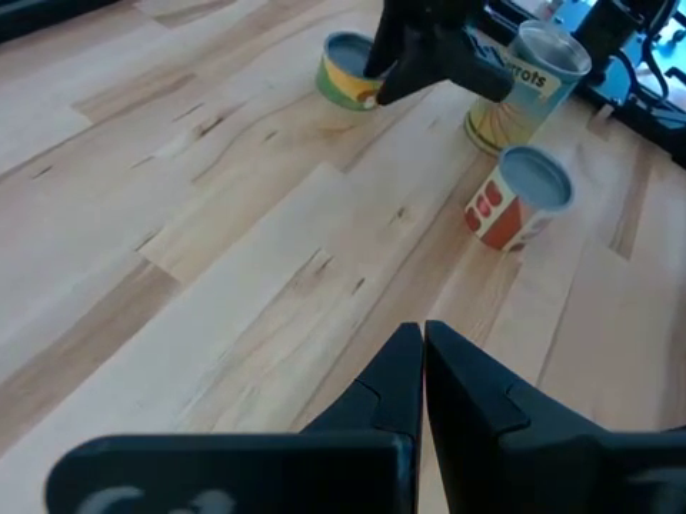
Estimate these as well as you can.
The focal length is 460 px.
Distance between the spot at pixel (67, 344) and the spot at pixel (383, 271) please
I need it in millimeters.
approximately 190 millimeters

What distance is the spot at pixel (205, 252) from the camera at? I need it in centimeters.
approximately 29.8 centimeters

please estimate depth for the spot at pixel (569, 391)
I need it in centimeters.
approximately 30.8 centimeters

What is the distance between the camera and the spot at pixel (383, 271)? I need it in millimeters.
approximately 323 millimeters

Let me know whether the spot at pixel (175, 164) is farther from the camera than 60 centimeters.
no

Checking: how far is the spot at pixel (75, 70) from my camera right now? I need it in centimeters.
approximately 35.2 centimeters

